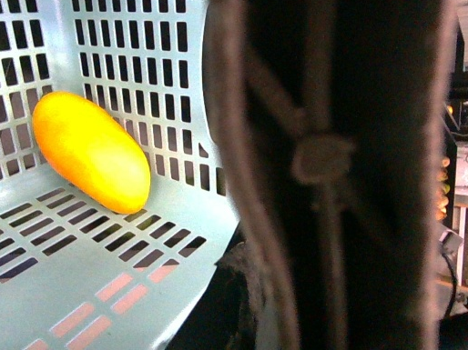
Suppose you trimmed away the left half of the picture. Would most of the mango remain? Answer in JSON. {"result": "no"}
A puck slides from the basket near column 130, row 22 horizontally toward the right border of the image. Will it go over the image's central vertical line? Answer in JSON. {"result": "yes"}
